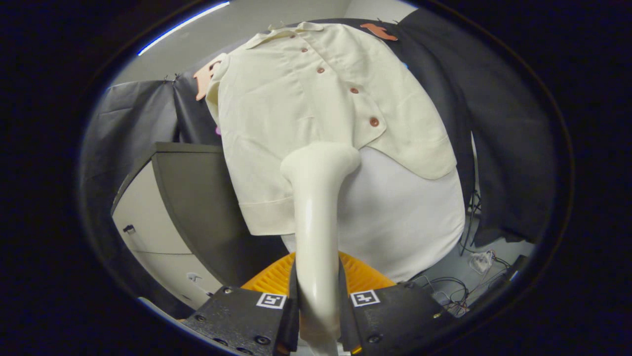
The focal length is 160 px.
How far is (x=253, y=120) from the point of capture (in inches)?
9.71

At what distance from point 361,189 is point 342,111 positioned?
0.145m

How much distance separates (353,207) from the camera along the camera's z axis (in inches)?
9.52

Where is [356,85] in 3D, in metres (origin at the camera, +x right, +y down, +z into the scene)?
(0.068, -0.205, 0.236)

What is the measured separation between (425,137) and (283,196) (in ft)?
0.862

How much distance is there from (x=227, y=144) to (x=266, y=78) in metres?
0.170

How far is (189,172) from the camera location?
16.8 centimetres

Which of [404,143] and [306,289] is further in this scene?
[404,143]

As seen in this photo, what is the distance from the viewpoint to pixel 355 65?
0.764ft

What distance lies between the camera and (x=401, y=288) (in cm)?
6.3

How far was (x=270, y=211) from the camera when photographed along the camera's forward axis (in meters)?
0.243

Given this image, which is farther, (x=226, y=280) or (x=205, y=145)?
(x=205, y=145)

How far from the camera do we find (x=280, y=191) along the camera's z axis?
0.794 feet

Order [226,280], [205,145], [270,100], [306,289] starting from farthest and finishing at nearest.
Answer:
[270,100], [205,145], [226,280], [306,289]

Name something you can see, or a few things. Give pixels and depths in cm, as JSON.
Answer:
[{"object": "cabinet", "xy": [192, 207], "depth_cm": 16.0}, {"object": "cream shirt", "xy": [296, 99], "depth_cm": 24.1}, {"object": "garment steamer", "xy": [316, 207], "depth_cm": 13.5}]

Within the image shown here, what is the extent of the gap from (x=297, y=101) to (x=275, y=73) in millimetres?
106

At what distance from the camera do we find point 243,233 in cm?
24.7

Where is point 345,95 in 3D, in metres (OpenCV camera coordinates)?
(0.046, -0.175, 0.236)
